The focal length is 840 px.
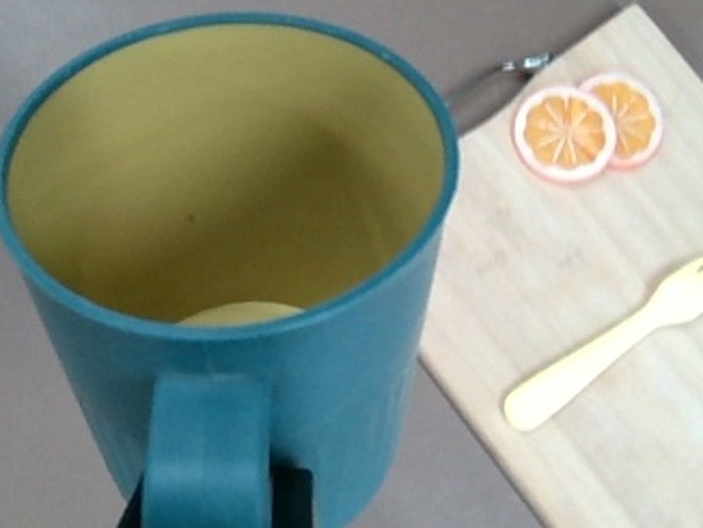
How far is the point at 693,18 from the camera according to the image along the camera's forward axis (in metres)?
0.539

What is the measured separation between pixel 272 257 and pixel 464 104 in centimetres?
32.7

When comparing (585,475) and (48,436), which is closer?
(48,436)

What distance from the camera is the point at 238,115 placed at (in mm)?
174

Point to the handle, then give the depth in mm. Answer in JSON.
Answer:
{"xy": [210, 464], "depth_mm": 114}

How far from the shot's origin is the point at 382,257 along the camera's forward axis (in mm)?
182

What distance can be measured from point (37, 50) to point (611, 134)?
0.337m

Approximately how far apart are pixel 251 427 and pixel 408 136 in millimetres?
65

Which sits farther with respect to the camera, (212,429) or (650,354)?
(650,354)

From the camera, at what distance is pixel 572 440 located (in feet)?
1.556

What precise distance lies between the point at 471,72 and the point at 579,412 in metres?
0.208

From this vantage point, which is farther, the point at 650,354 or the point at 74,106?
the point at 650,354

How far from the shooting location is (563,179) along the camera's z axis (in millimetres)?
489

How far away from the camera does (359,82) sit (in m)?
0.161

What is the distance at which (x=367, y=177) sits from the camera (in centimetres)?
17.1

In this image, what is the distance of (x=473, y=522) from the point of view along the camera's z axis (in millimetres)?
476

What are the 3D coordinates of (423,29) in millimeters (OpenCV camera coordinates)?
(43, -144, 510)

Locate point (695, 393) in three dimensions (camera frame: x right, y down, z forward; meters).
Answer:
(0.192, 0.072, 0.490)
